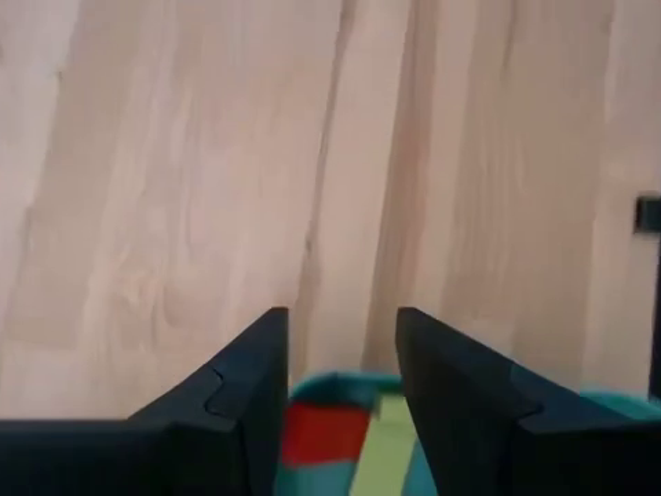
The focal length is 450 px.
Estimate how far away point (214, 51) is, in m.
0.314
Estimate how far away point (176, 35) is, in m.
0.316
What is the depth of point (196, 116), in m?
0.309
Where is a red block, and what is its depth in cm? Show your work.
Pixel: (325, 431)
Edges: (324, 461), (327, 406)
Apparent size = √((327 − 324)² + (461 − 406)²) = 55 px
Actual size ≈ 3.3 cm
Depth = focal length × actual size / apparent size = 450 × 3.3 / 55 = 27.0 cm
